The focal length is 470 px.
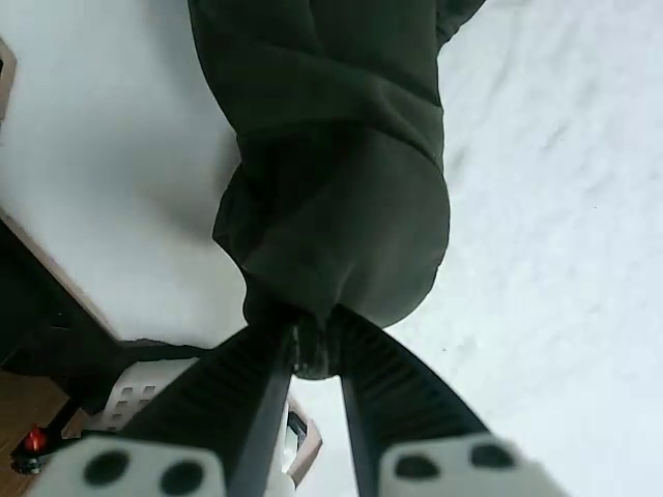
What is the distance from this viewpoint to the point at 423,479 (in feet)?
0.23

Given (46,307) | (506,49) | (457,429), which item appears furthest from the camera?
(46,307)

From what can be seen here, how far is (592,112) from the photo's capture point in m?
0.20

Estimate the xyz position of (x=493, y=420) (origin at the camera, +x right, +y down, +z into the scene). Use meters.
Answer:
(0.083, 0.095, 0.259)

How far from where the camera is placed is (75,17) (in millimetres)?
184

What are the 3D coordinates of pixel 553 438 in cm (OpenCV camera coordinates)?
(11.8, 10.7, 26.4)

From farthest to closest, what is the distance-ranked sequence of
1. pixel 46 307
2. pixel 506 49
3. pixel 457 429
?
pixel 46 307 → pixel 506 49 → pixel 457 429

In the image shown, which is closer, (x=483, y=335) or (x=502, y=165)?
(x=502, y=165)

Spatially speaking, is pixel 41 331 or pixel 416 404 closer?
pixel 416 404

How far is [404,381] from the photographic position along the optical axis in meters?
0.10

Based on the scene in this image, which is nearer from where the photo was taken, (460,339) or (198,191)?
(198,191)

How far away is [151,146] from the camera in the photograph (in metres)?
0.20

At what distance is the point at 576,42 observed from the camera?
193 mm

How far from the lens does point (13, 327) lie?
0.656 feet

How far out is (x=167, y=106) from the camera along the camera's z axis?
7.75 inches

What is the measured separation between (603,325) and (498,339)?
5.3 cm

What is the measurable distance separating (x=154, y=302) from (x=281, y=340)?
0.436 ft

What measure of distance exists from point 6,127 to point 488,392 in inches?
10.28

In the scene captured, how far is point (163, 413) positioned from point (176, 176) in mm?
140

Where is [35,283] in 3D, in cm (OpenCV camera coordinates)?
(-14.5, 1.6, 22.1)

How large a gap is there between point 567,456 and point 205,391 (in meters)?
0.25

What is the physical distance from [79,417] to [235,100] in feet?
0.62

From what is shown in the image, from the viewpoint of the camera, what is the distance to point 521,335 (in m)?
0.24
